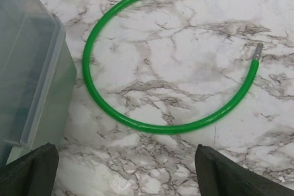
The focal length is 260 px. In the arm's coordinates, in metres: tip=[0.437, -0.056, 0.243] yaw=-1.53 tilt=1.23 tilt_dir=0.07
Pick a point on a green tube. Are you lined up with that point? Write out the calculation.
Green tube: at (156, 129)
Going straight down, the gripper lands at: (144, 190)
Error right in the picture ~ 0.017 m
Error up in the picture ~ 0.083 m
Picture right, in the arm's axes = (cos(yaw), sin(yaw)) = (cos(-1.53), sin(-1.53)) = (0.041, -0.999)
Picture up, in the arm's axes = (-sin(yaw), cos(yaw)) = (0.999, 0.041)
Move = error right * picture right + error up * picture up = 0.017 * (0.041, -0.999) + 0.083 * (0.999, 0.041) = (0.084, -0.014) m
New position = tip + move = (0.437, -0.056) + (0.084, -0.014) = (0.521, -0.070) m
Length of the move = sqrt(0.084**2 + (-0.014)**2) = 0.085 m
Lined up (within 0.02 m)? 0.085 >= 0.02, so no
